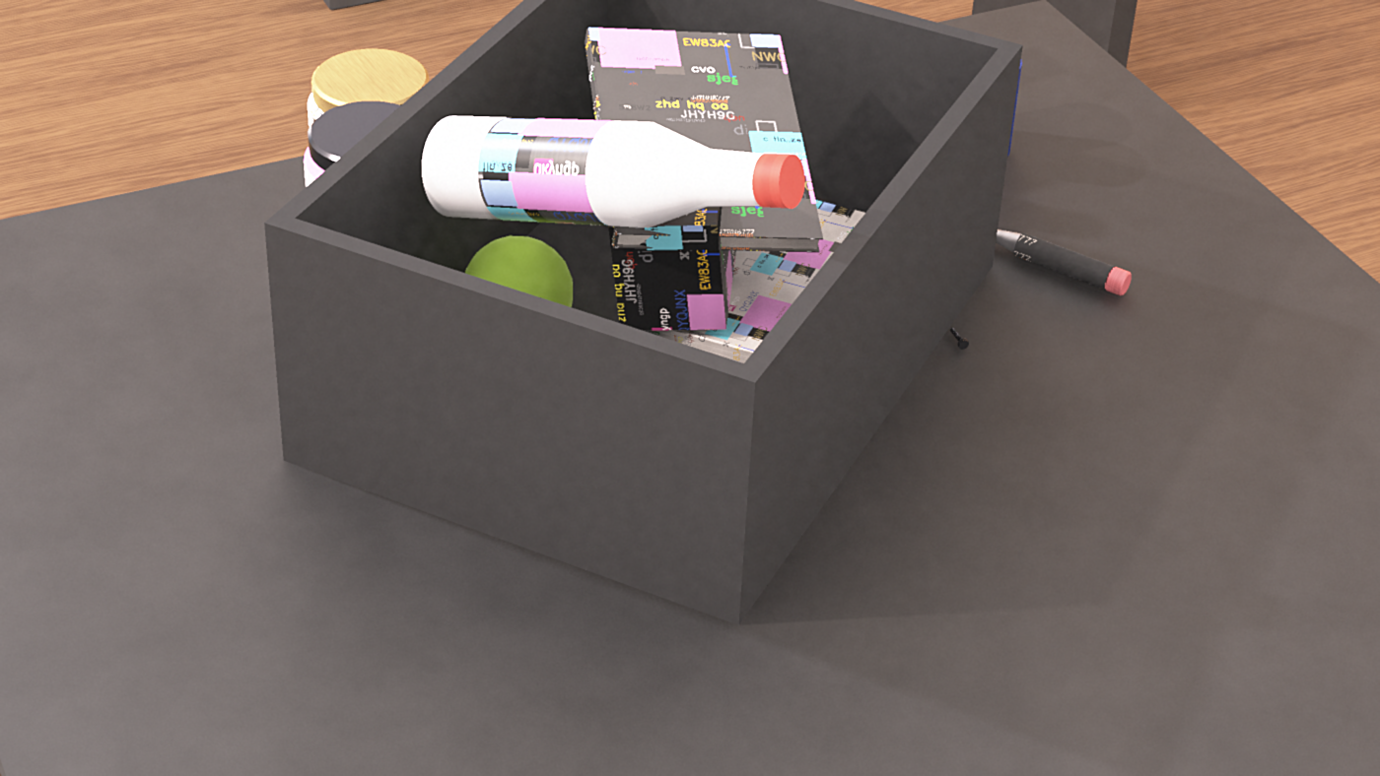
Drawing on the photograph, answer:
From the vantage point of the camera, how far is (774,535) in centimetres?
138.3

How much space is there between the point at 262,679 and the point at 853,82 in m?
0.570

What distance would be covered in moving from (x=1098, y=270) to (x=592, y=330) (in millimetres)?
467

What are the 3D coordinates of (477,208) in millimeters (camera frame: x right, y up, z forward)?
(-124, 105, 1447)

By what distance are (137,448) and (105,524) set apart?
7.0 centimetres

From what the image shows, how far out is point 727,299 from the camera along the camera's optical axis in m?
1.480

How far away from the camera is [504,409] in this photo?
4.472 ft

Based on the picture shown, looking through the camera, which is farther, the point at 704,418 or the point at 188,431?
the point at 188,431

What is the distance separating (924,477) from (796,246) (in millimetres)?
160

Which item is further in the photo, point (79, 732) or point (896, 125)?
point (896, 125)

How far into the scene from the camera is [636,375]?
130.4cm

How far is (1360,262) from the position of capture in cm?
299.6

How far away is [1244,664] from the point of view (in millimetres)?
1364

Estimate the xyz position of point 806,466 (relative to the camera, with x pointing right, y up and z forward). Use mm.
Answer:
(66, -44, 1401)

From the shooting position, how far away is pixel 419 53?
10.849ft

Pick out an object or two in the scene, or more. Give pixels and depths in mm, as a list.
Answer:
- marker [1066, 261]: 1646 mm

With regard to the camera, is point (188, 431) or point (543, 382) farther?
point (188, 431)

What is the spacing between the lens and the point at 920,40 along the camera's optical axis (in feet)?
5.171
